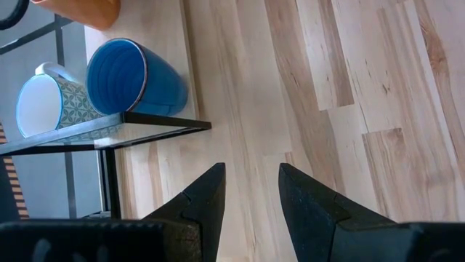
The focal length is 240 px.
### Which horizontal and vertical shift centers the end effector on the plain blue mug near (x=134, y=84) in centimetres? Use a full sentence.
You point straight at the plain blue mug near (x=134, y=84) after moving 14.1 centimetres left and 1.1 centimetres up.

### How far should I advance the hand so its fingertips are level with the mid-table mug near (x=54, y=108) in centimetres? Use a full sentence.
Moving straight along its axis, the tool tip reaches the level of the mid-table mug near (x=54, y=108) after 17.7 centimetres.

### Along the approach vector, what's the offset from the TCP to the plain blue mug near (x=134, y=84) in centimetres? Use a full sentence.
Only counting the approach direction, the plain blue mug near (x=134, y=84) is forward of the fingertip plane by 21.3 centimetres.

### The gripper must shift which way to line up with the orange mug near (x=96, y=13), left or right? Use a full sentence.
To grasp the orange mug near (x=96, y=13), the jaws have to slide left.

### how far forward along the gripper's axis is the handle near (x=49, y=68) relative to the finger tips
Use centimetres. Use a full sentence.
Along where the gripper points, the separation between its tips and the handle near (x=49, y=68) is 21.9 centimetres.

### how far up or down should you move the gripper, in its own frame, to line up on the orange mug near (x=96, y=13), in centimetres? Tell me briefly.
The gripper should go 10.6 centimetres up.

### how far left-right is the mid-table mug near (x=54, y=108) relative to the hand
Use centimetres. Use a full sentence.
The side offset from the fingertips to the mid-table mug near (x=54, y=108) works out to 22.8 centimetres left.

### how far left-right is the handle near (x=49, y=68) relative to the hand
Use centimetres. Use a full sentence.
The lateral move that lines the hand up with the handle near (x=49, y=68) is 25.4 centimetres left.

